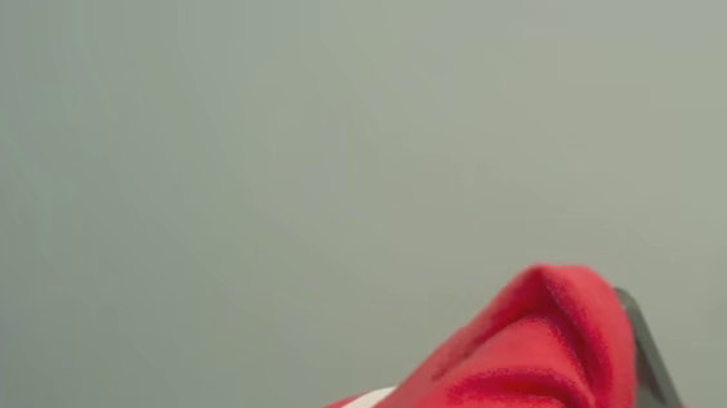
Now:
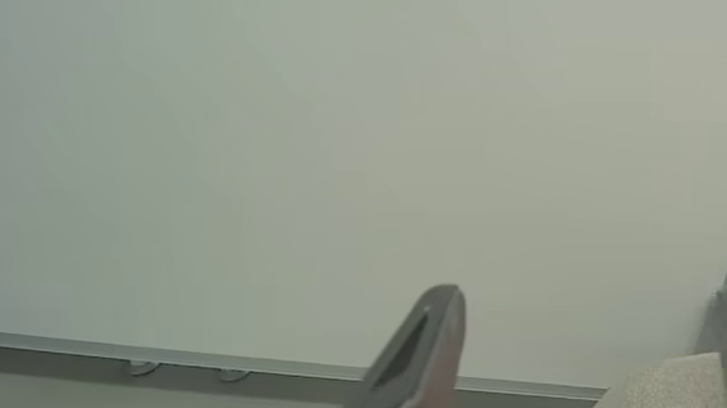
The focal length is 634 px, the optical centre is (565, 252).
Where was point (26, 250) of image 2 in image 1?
[102, 358]
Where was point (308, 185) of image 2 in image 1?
[366, 316]
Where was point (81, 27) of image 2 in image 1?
[188, 171]
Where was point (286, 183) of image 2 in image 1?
[347, 313]
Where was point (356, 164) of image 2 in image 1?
[412, 299]
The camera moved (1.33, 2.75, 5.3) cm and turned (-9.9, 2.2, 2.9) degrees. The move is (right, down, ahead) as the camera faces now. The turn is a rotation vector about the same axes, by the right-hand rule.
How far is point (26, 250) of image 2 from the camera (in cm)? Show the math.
In image 1: (102, 358)
Lens distortion: too large to triangulate
Depth by eye ≈ 62.0 cm
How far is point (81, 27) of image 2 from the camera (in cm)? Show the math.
In image 1: (188, 171)
Lens distortion: too large to triangulate
Depth by eye ≈ 51.8 cm
